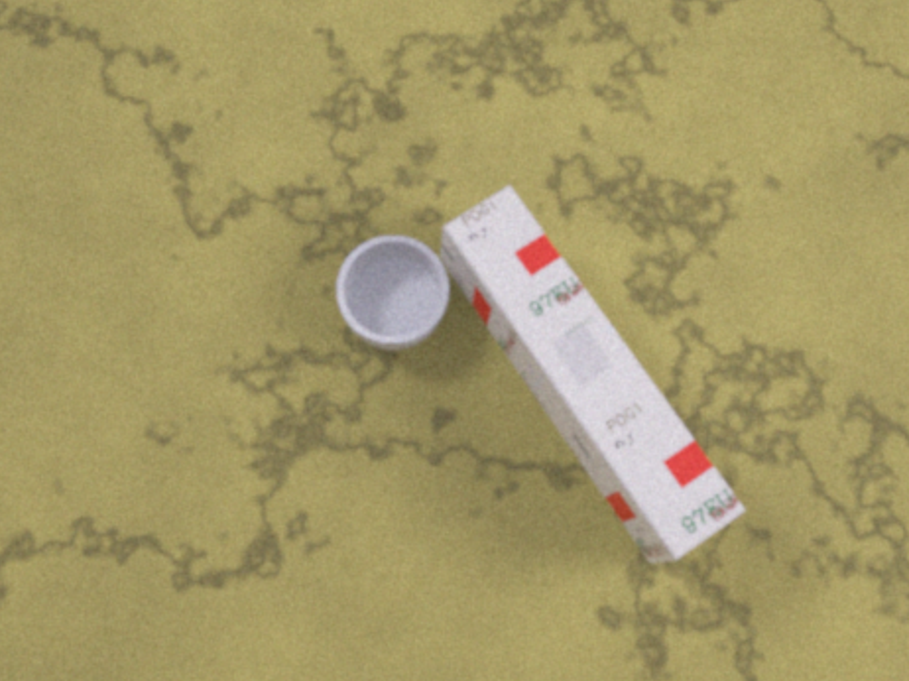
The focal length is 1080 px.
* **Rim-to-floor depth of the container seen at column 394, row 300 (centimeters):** 1.8 cm
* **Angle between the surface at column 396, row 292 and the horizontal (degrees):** 0 deg
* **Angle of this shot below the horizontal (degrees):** 77 deg
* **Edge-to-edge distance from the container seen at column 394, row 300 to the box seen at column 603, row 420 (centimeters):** 0.5 cm
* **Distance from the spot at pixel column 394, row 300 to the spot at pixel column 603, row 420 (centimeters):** 10.6 cm
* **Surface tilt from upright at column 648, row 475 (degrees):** 90 deg
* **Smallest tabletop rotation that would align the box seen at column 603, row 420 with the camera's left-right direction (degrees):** 56 deg
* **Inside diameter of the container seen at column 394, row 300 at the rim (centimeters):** 4.1 cm
